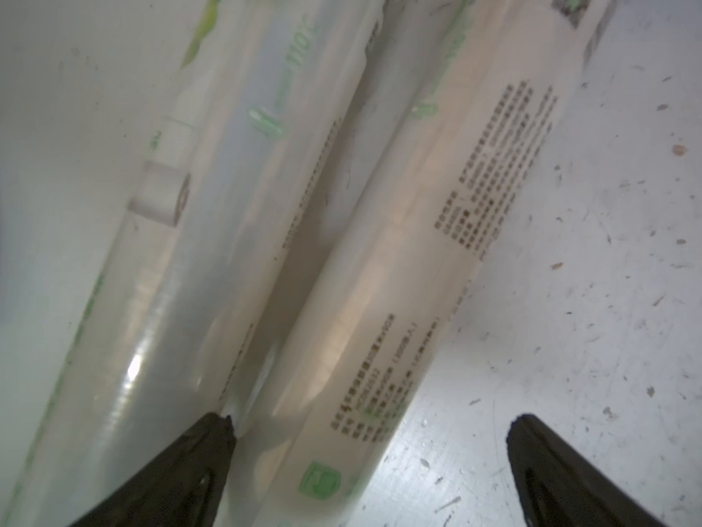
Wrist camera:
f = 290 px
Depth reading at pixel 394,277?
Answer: 0.082 m.
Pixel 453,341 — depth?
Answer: 0.131 m.
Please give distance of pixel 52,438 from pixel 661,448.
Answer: 0.247 m.
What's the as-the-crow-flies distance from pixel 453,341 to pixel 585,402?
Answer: 0.073 m.
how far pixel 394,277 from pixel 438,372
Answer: 0.071 m.
